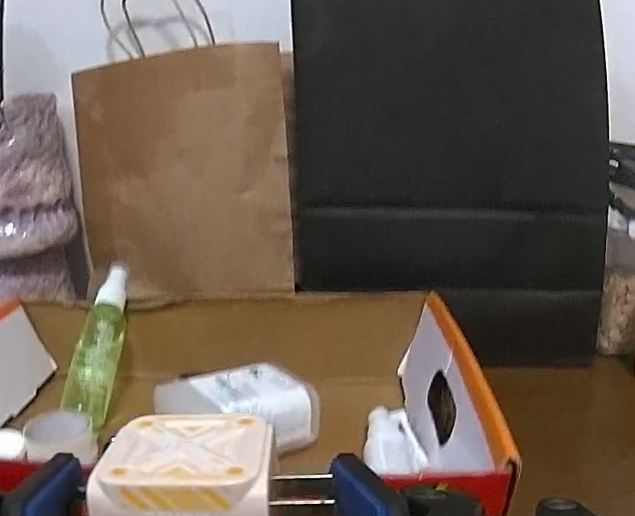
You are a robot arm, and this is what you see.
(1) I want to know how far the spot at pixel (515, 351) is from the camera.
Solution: I'd estimate 47.5 centimeters.
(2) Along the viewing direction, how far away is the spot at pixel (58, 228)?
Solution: Looks like 50.9 centimeters.
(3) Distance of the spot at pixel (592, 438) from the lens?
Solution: It's 36.2 centimeters away.
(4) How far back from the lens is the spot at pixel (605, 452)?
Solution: That's 34.4 centimeters.
